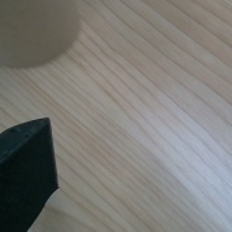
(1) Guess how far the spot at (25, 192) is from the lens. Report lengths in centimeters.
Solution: 7.7 centimeters
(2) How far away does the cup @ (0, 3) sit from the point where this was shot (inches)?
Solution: 5.0 inches
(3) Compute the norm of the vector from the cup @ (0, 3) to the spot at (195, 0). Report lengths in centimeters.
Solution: 10.3 centimeters
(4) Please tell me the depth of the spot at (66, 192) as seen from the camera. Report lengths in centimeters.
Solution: 13.2 centimeters
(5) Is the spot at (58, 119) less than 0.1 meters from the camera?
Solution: Nope
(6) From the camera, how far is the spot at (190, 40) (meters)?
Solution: 0.156 meters
